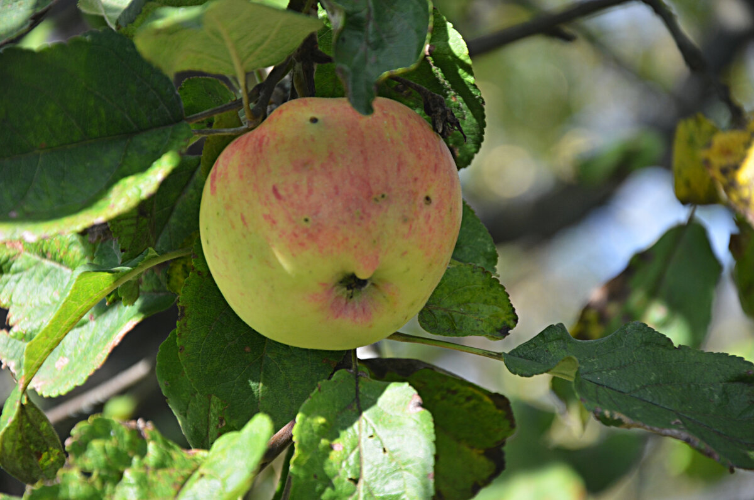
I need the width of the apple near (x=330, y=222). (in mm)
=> approx. 65 millimeters
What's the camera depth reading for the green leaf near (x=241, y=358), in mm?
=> approx. 258 millimeters
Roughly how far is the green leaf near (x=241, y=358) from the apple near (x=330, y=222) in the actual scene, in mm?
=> approx. 54 millimeters
